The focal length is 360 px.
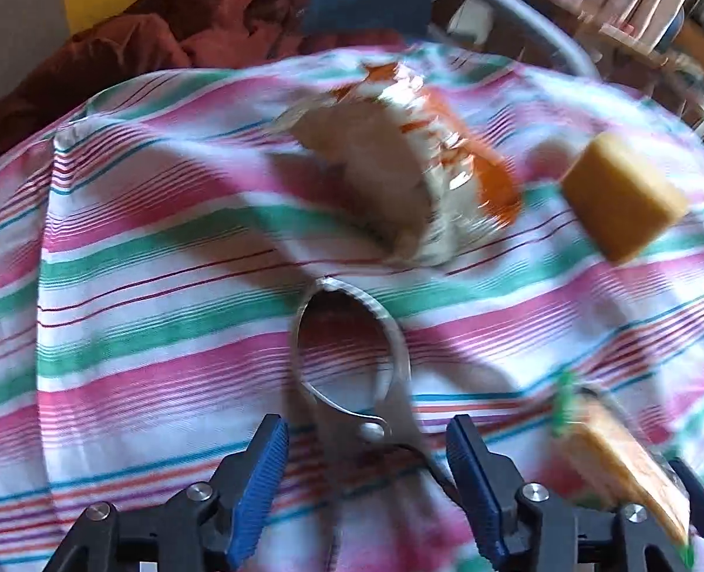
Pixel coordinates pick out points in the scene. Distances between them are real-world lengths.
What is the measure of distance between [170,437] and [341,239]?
0.103 metres

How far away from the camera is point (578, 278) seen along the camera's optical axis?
0.170 metres

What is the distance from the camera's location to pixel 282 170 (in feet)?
0.499

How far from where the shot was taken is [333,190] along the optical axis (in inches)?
6.19

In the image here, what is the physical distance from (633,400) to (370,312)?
0.151 meters

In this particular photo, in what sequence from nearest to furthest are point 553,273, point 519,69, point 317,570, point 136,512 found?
point 136,512, point 317,570, point 553,273, point 519,69

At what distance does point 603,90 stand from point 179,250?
48.0 centimetres

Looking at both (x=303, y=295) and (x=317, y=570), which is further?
(x=303, y=295)

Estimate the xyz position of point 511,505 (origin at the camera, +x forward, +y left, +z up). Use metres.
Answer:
(0.064, -0.036, -0.049)

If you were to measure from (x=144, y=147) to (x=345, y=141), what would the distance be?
0.321 ft

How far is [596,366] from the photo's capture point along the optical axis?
0.150m

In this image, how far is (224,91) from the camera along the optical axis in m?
0.183

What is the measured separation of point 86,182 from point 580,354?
0.269m

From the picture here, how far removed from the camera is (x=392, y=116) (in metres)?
0.128

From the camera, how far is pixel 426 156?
126mm

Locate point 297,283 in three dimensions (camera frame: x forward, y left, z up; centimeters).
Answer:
(14.4, 2.2, 0.1)

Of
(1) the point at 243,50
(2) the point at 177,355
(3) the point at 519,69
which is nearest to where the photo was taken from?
(2) the point at 177,355

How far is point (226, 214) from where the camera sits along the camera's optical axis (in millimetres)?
145

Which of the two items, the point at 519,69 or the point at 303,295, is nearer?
the point at 303,295

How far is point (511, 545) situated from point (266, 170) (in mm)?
157

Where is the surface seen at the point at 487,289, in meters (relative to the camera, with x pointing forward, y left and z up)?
(0.158, -0.062, -0.001)

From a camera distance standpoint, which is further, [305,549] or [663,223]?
[663,223]

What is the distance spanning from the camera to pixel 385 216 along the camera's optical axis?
143 mm
